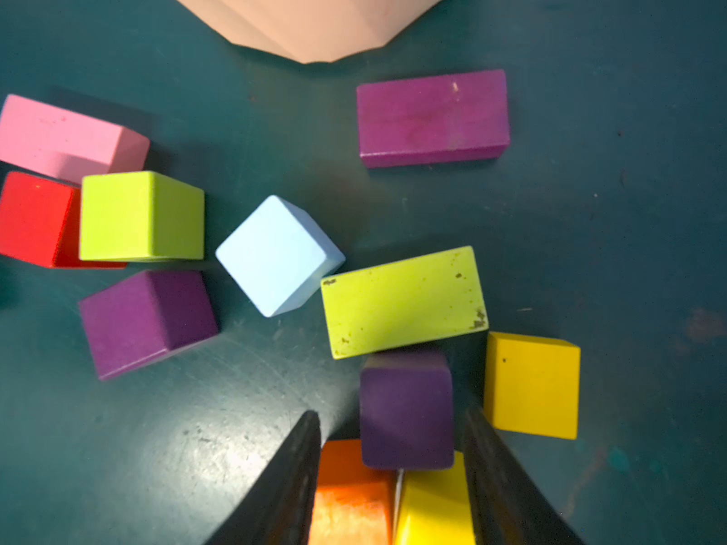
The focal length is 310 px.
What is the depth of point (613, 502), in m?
0.117
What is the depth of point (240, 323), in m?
0.135
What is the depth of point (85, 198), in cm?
11.3
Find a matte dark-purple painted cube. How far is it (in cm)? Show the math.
Location: (150, 316)
Opposite edges: (132, 276), (161, 359)
Apparent span = √((161 − 132)² + (359 − 276)²) = 88 px
True span ≈ 3.0 cm
Distance = focal length × true span ÷ apparent span = 310 × 3.0 ÷ 88 = 10.6 cm
